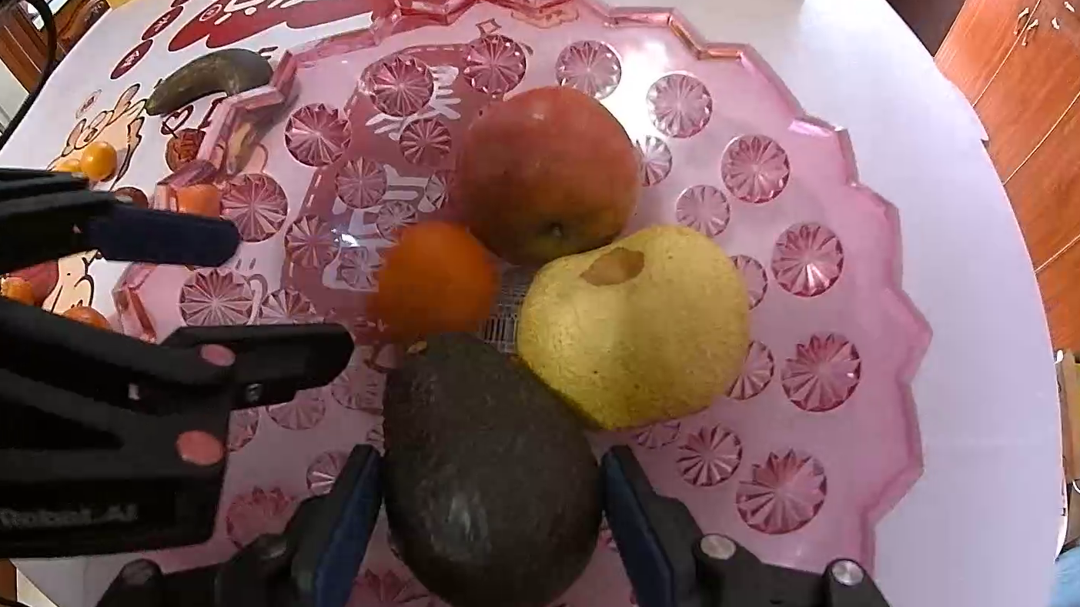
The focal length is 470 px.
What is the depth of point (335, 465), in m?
0.149
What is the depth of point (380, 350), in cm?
18.6
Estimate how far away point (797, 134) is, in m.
0.142
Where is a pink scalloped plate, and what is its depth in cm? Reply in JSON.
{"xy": [325, 161], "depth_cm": 18.5}
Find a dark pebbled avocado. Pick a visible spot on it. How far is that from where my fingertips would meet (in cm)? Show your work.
Where the fingertips would meet: at (494, 461), depth ≈ 12.9 cm
Dark pebbled avocado: at (491, 484), depth ≈ 9.8 cm
Ahead = object depth - fingertip depth = 9.8 - 12.9 = -3.1 cm
Right of the fingertips ≈ -0.1 cm
Down from the fingertips ≈ -0.4 cm
Total distance = √(ahead² + right² + down²) = √((-3.1)² + (-0.1)² + (-0.4)²) = 3.1 cm
